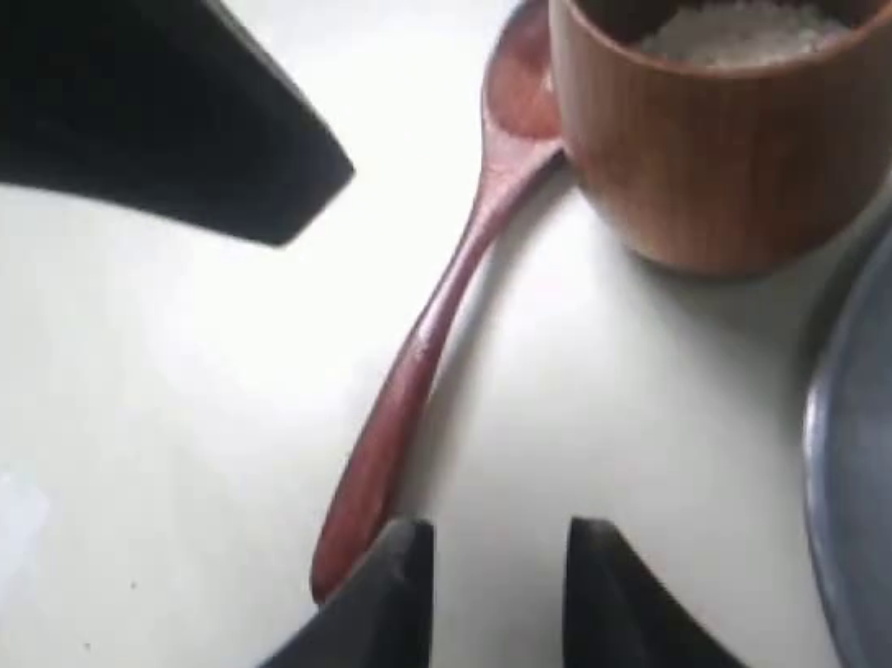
Q: A list of the two items meant to run from right to left was accidentally written left to right. Which item heads that mistaken list, the cup at (723, 171) or the spoon at (518, 105)?
A: the spoon
Q: A bar sliding in from the left side of the image would reach which one last, the cup at (723, 171) or the spoon at (518, 105)?
A: the cup
Q: Under the rule 'ignore the spoon at (518, 105) unless it is the nearer of it and the cup at (723, 171) to the lens', is the spoon at (518, 105) ignored?
A: yes
